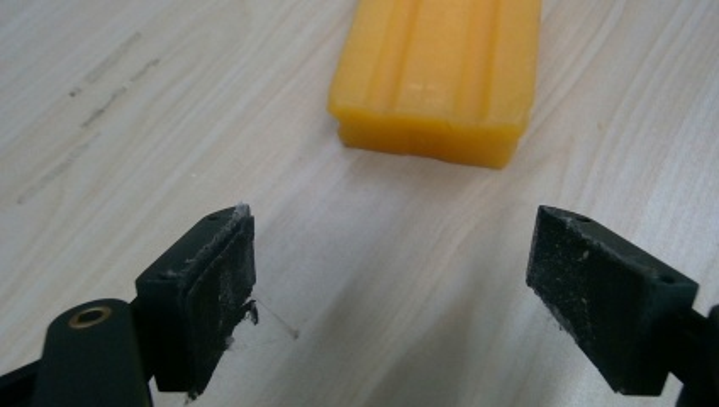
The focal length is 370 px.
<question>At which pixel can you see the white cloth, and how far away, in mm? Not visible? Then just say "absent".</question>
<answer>absent</answer>
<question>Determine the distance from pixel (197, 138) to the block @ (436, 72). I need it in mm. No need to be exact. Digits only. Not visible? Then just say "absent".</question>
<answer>114</answer>
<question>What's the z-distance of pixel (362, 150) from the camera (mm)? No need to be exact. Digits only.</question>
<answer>159</answer>
